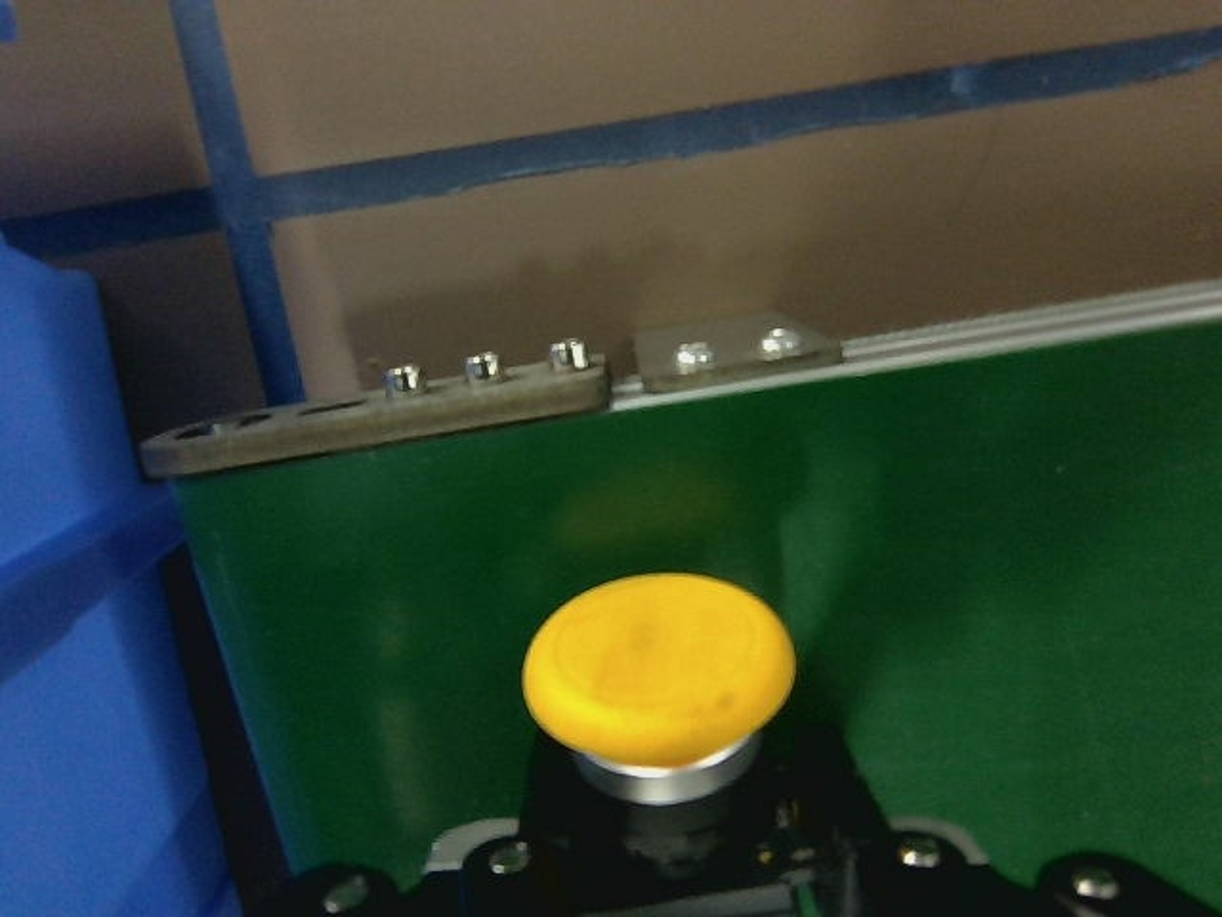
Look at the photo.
What distance separates the yellow cap from the camera? Give it in cm. No need to be exact. -> 14 cm
What's the grasp width for the yellow cap? Give it in cm. No need to be exact. -> 4 cm
